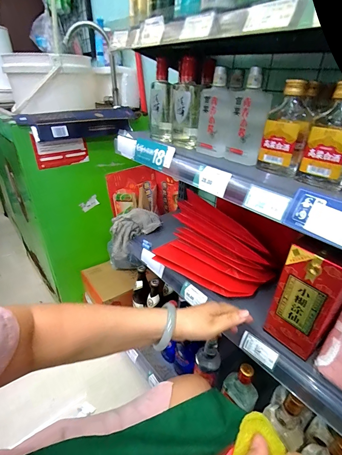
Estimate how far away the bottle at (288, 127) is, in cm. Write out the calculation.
Edge pixels: (302, 79), (274, 174)
True size ≈ 14.9 cm
Size in the image = √((302 − 274)² + (174 − 79)²) = 99 px
Focal length ≈ 250 px
Distance = focal length × true size / size in the image = 250 × 14.9 / 99 = 37.6 cm
